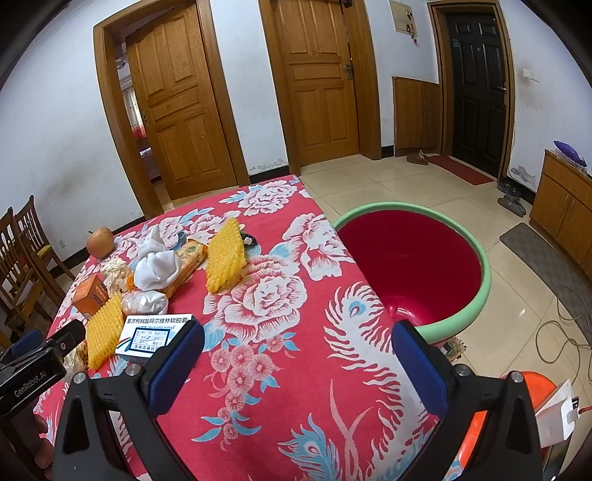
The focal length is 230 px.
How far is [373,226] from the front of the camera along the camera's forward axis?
0.37 metres

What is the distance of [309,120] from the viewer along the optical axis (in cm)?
186.0

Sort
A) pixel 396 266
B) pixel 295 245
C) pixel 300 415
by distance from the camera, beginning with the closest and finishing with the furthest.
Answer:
pixel 300 415 → pixel 295 245 → pixel 396 266

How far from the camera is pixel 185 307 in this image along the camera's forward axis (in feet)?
0.75

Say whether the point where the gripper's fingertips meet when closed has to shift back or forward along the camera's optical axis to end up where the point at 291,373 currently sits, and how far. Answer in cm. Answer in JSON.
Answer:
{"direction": "forward", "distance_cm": 3.3}

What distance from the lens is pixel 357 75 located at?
1630 millimetres

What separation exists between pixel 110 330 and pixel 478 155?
295.6 cm

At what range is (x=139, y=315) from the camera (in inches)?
8.06

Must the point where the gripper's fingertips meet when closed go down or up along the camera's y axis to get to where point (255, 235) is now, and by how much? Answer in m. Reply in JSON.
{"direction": "up", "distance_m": 0.066}

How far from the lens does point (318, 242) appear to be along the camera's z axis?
0.927 feet

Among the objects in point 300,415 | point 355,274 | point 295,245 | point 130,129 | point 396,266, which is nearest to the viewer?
point 300,415

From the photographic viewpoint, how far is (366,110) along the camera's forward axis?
1.83 metres

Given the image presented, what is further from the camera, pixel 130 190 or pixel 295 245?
pixel 130 190

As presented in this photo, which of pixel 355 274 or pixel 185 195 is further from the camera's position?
pixel 185 195

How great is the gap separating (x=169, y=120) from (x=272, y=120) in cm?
96.7

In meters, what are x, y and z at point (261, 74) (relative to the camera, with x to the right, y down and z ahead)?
(-0.271, -1.378, 1.295)

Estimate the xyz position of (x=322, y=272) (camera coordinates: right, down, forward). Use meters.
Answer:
(0.027, 0.016, 0.242)

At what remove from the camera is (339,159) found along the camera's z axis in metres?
2.17

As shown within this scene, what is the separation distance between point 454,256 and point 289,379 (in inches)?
12.34

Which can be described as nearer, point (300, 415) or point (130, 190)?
point (300, 415)

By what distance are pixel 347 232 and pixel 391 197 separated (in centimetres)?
128.4

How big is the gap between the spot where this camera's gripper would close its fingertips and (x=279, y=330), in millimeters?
74

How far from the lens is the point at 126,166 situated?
1.33m

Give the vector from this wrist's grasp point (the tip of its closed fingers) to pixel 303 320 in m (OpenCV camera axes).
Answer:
(0.005, 0.021, 0.070)

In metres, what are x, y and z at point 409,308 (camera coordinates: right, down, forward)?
(0.249, 0.114, 0.452)

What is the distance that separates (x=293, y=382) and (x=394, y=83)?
244.6cm

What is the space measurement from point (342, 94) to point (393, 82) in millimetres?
546
